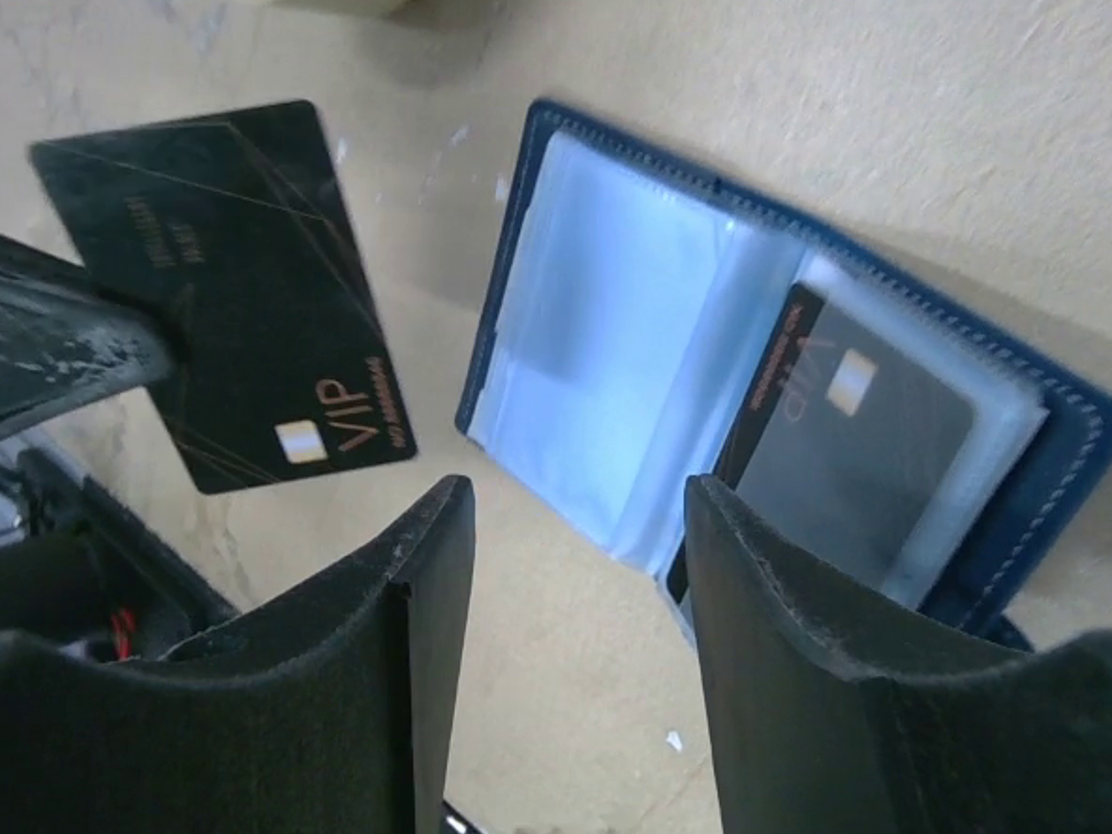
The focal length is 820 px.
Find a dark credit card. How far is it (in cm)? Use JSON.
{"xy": [198, 203], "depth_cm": 15.6}
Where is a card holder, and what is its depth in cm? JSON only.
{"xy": [650, 260], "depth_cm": 19.0}
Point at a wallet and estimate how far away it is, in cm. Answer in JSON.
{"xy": [712, 344], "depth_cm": 18.6}
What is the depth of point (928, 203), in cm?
16.2
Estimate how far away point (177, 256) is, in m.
0.161
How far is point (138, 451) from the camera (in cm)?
41.3
